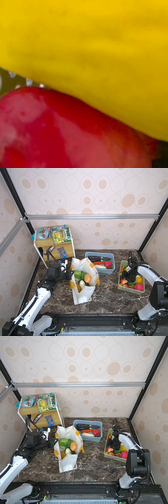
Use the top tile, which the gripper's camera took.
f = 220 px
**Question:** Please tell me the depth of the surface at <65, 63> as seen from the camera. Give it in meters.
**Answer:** The surface at <65, 63> appears at a camera distance of 0.062 m.

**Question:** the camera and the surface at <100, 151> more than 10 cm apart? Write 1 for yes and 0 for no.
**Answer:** 0

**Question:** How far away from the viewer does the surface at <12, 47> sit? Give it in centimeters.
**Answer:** The distance between the lens and the surface at <12, 47> is 6.6 cm.

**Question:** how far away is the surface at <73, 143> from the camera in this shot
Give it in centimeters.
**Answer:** From where the picture was taken, the surface at <73, 143> is about 7.7 cm away.

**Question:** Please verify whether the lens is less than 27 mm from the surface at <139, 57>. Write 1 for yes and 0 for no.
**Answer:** 0

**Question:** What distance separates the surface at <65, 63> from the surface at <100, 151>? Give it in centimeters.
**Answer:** The distance of the surface at <65, 63> from the surface at <100, 151> is about 3.2 cm.

